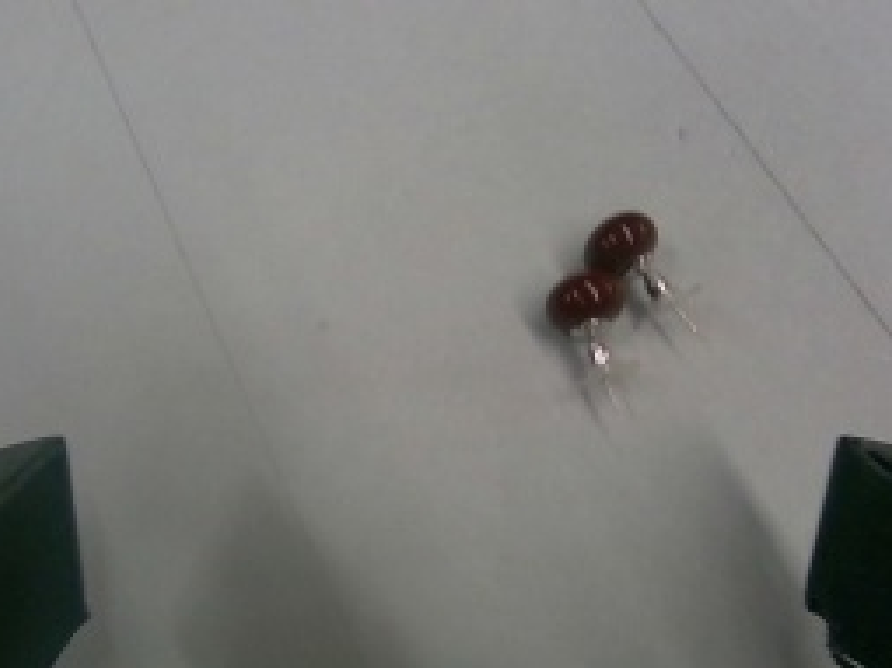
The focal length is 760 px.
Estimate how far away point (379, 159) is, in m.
0.127
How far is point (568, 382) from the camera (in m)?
0.114
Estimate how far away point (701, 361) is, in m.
0.113
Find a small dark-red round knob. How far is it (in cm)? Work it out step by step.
Location: (624, 239)
Edge pixels: (589, 268), (648, 219)
Span in pixels = sqrt((648 - 589)**2 + (268 - 219)**2) = 77 px
Real span ~ 1.1 cm
Distance from the camera = focal length * real span / span in pixels = 760 * 1.1 / 77 = 10.9 cm
